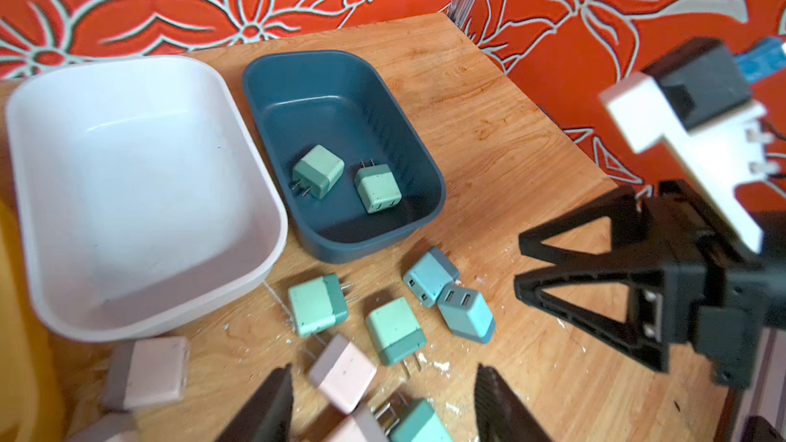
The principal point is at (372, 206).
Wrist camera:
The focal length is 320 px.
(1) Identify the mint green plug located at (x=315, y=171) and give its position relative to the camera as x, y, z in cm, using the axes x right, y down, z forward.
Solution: (-6.9, -3.0, 34.9)
